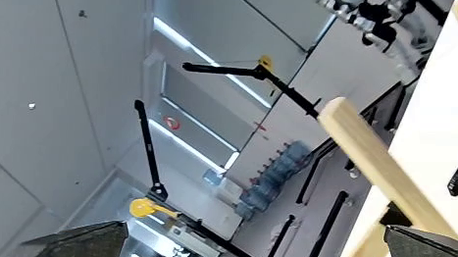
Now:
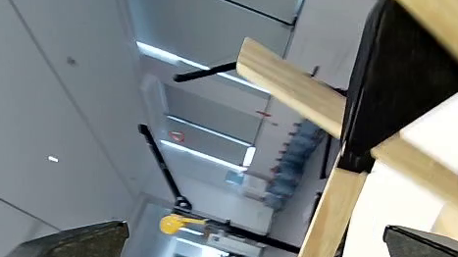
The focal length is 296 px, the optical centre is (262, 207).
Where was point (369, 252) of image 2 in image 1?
out of view
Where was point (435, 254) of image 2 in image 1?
on the gripper
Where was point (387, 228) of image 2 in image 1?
on the gripper
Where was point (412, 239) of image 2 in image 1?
on the gripper
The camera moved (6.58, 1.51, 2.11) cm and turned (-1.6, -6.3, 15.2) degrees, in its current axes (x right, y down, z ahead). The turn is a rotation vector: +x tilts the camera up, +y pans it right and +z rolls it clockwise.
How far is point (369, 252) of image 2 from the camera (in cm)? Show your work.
In image 1: out of view, so can't triangulate
Estimated depth ~ 41.6 cm
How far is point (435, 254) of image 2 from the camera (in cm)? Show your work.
In image 1: it moves with the camera, so can't triangulate
Estimated depth ~ 7.3 cm
